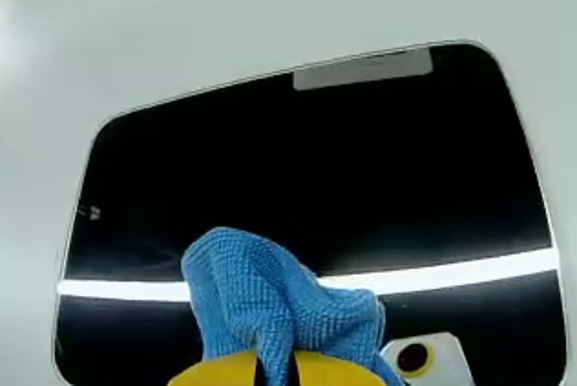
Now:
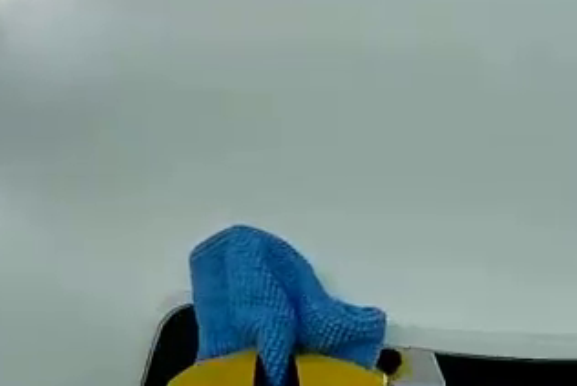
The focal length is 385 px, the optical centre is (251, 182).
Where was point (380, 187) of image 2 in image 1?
[220, 32]
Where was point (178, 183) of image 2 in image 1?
[104, 81]
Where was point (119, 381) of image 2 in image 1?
[71, 205]
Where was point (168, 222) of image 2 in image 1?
[99, 102]
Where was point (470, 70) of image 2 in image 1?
out of view
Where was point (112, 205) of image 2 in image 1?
[65, 112]
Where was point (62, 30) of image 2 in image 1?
[21, 42]
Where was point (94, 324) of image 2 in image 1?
[55, 182]
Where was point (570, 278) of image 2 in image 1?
[361, 30]
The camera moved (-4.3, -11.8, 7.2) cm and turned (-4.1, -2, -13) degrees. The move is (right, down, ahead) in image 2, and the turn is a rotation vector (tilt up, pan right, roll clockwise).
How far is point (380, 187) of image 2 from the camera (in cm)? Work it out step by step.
Match in image 1: (220, 32)
Lens distortion: too large to triangulate
Estimated depth ~ 15.8 cm
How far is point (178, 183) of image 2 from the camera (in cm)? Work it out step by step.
Match in image 1: (104, 81)
Lens distortion: too large to triangulate
Estimated depth ~ 19.5 cm
